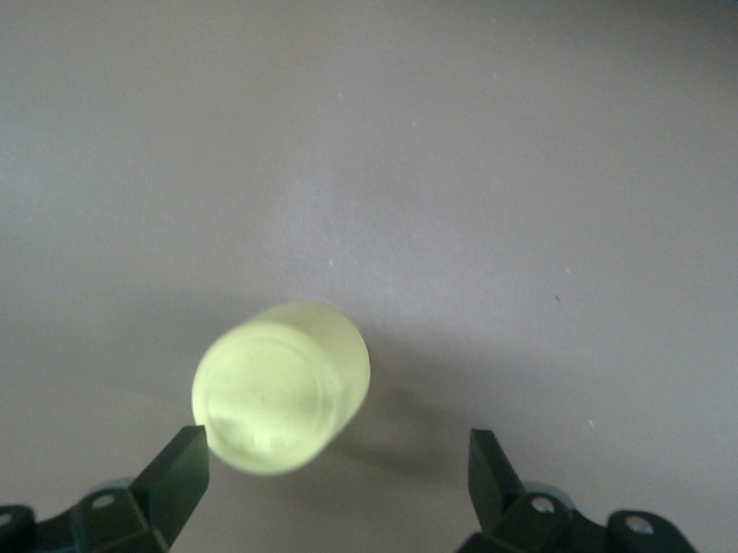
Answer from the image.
move to the yellow cup in tool frame ... left by 2 cm, up by 2 cm, back by 0 cm
